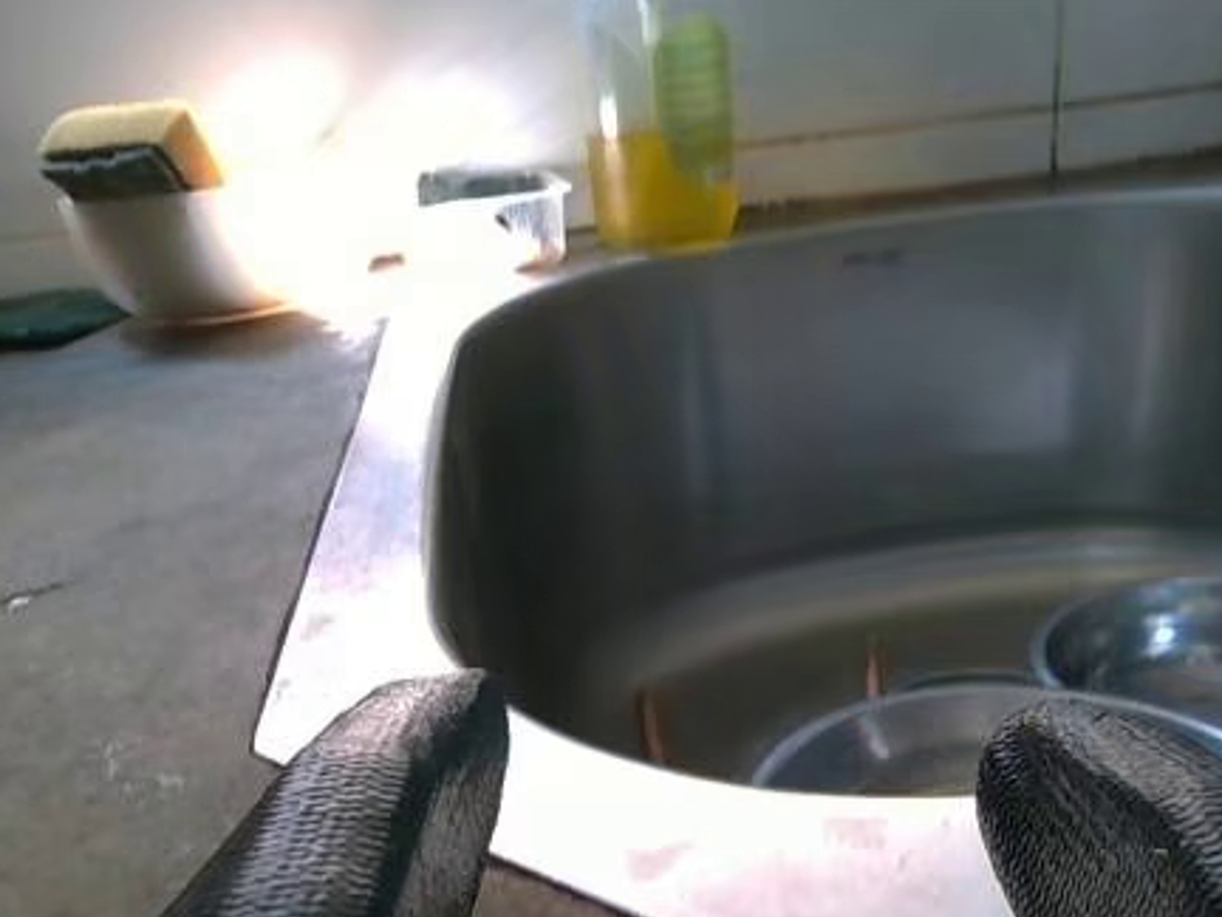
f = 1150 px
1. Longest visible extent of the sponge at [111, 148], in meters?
around 0.068 m
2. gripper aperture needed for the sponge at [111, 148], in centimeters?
I'd say 3.6 cm.
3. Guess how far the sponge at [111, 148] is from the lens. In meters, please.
I'd estimate 0.451 m.
